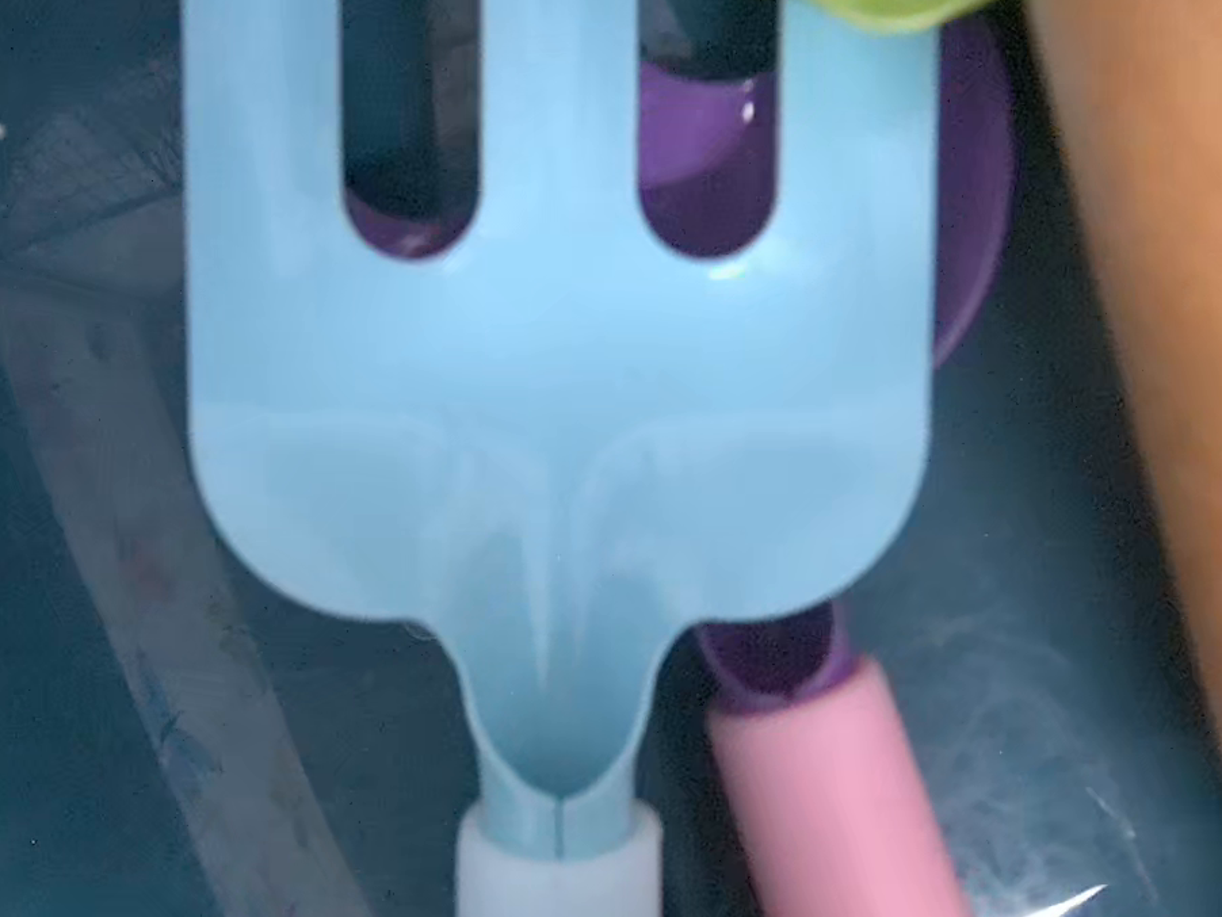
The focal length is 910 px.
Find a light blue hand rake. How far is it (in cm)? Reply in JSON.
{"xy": [560, 440], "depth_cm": 7.9}
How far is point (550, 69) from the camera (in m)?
0.077
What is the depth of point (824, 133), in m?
0.077
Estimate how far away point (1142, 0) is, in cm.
6.0
